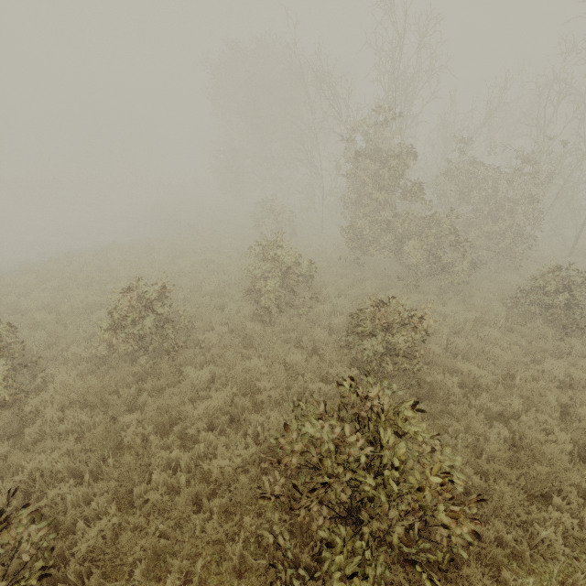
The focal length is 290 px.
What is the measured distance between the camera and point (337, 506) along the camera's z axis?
11.5ft

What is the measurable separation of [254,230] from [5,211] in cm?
3323

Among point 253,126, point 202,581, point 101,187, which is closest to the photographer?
point 202,581

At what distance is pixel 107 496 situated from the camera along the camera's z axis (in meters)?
4.36

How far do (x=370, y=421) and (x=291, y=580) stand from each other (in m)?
2.23

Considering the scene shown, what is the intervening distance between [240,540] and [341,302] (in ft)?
23.7

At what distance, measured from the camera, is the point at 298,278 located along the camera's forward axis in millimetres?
9281

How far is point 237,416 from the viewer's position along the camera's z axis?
19.7ft

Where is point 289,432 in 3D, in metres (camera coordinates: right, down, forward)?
(-0.03, 1.44, 3.03)

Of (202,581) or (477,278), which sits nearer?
(202,581)

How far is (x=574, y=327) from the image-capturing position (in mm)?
8188

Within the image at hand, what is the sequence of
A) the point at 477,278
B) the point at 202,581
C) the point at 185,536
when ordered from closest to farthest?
the point at 202,581, the point at 185,536, the point at 477,278

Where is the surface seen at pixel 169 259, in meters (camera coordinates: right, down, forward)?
(-6.01, -1.63, 14.29)

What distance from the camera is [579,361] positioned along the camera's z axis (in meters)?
7.46

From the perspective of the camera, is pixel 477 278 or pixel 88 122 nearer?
pixel 477 278

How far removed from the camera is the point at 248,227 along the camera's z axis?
21719mm

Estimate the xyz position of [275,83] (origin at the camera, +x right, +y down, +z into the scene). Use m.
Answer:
(-1.54, -18.00, 25.20)

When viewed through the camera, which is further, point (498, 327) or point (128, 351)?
point (498, 327)

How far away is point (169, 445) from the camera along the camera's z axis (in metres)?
5.36

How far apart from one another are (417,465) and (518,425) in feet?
14.0
